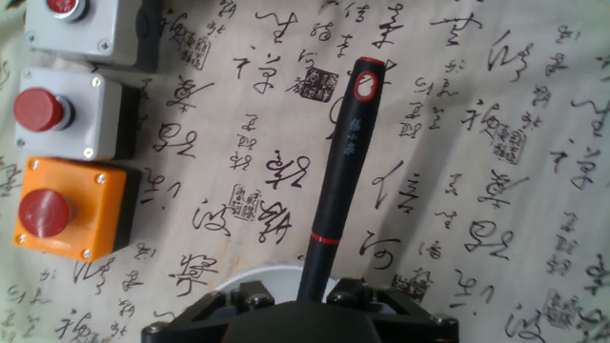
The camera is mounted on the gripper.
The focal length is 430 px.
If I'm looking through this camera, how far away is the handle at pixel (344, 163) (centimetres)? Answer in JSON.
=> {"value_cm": 29.2}
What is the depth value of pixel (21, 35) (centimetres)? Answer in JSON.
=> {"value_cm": 41.4}
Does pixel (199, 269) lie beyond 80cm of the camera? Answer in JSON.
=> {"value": false}
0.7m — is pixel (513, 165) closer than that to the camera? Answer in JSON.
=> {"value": true}
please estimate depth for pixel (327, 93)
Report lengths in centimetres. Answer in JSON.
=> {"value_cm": 40.4}
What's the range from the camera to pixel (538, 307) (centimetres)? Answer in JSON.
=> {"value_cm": 39.6}
